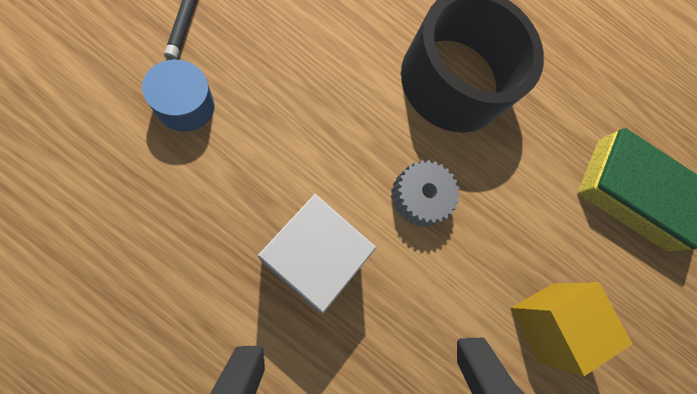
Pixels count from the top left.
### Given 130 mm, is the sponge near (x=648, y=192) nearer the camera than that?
no

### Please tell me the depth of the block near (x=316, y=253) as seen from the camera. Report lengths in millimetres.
203 mm

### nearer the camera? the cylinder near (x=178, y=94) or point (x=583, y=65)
the cylinder near (x=178, y=94)

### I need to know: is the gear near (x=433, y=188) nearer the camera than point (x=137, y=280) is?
no

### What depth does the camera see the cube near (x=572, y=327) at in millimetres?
226 mm

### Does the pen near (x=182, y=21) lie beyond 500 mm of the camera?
no

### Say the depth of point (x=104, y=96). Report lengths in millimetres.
250 mm

